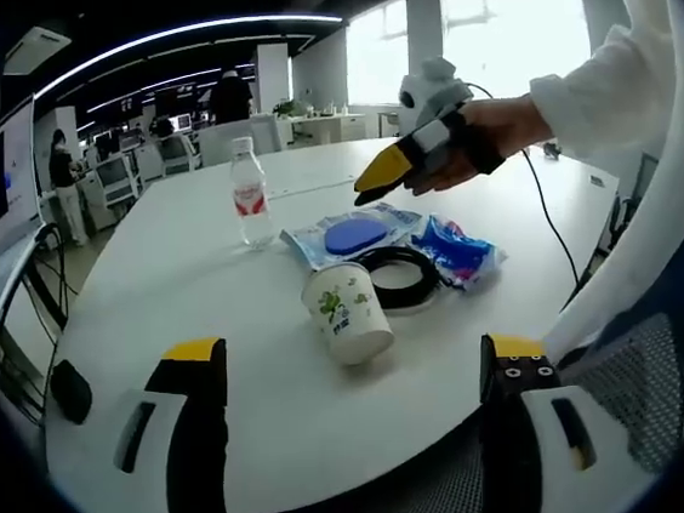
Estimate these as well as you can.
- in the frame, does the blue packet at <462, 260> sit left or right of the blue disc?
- Right
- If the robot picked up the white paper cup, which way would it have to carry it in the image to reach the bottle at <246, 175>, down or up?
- Up
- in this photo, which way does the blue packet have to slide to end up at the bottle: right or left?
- Left
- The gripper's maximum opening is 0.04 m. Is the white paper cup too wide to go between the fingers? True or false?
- True
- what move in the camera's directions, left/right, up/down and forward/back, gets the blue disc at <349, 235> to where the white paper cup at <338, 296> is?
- 0.007 m to the left, 0.047 m down, 0.182 m back
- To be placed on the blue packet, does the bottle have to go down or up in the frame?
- Down
